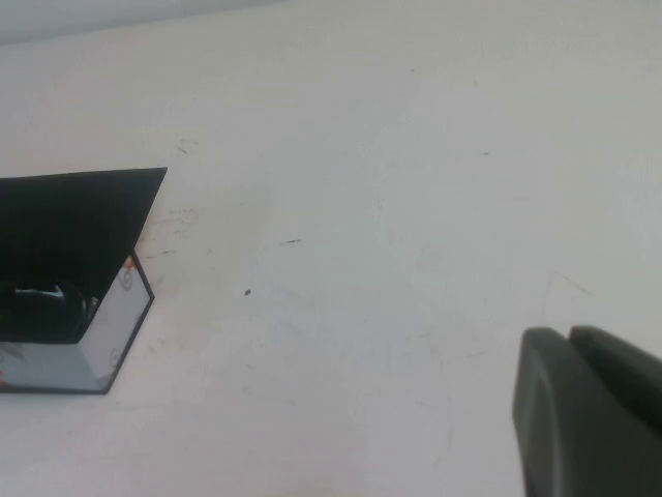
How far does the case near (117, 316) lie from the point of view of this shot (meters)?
roughly 0.311 meters
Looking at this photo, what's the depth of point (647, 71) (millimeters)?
roughly 465 millimeters
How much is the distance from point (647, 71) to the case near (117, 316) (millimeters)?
roughly 411 millimeters
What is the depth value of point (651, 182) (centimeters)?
roughly 36.4 centimeters
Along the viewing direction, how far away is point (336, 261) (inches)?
roughly 13.9 inches
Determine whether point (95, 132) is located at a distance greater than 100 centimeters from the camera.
nope
